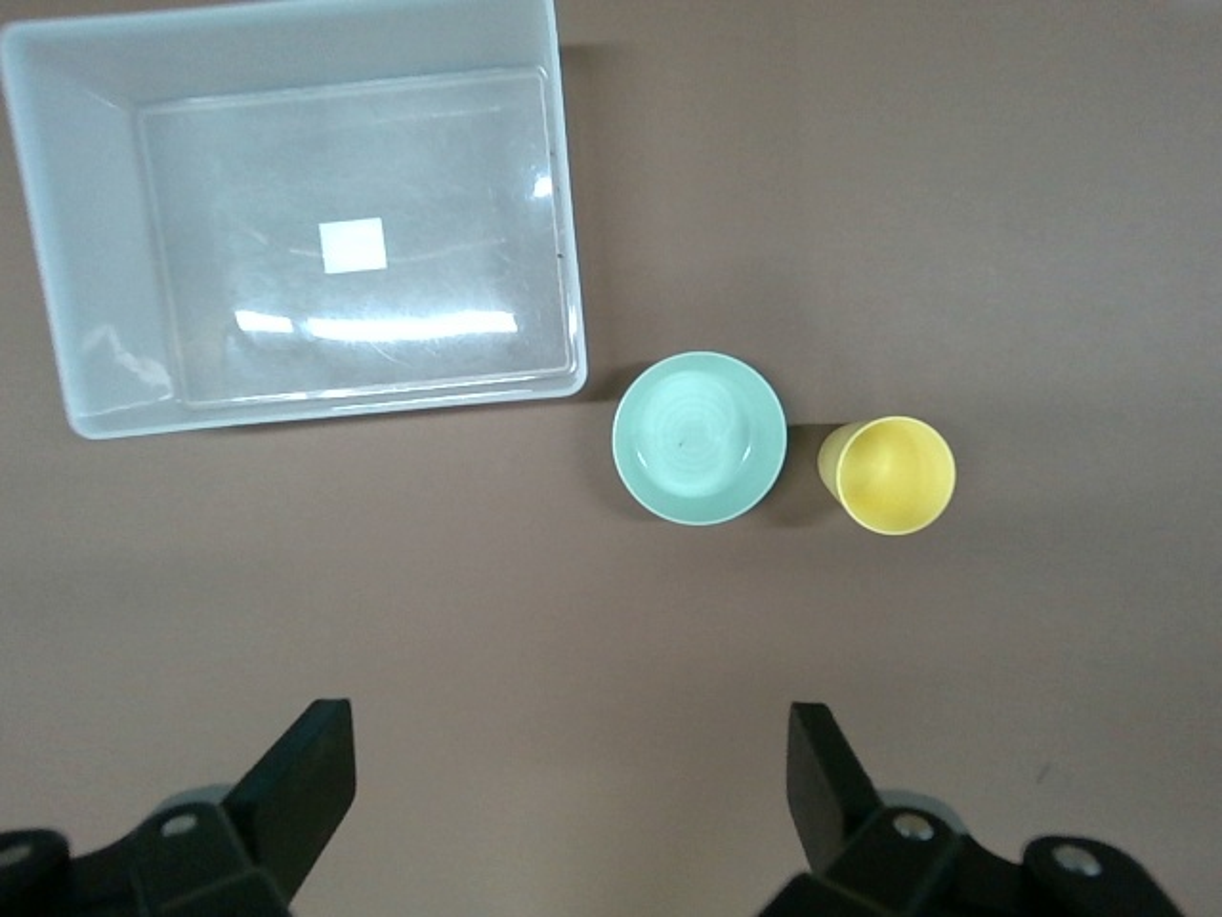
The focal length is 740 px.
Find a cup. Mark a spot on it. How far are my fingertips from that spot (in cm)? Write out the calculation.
Where the fingertips would meet: pixel (570, 746), depth ~ 16.4 cm
Cup: pixel (894, 474), depth ~ 52.8 cm
Ahead = object depth - fingertip depth = 52.8 - 16.4 = 36.4 cm
Right of the fingertips ~ 20.9 cm
Down from the fingertips ~ -5.7 cm
Straight-line distance = sqrt(ahead**2 + right**2 + down**2) = sqrt(36.4**2 + 20.9**2 + (-5.7)**2) = 42.4 cm
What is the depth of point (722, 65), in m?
0.52
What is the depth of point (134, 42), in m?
0.44
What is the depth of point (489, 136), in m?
0.52
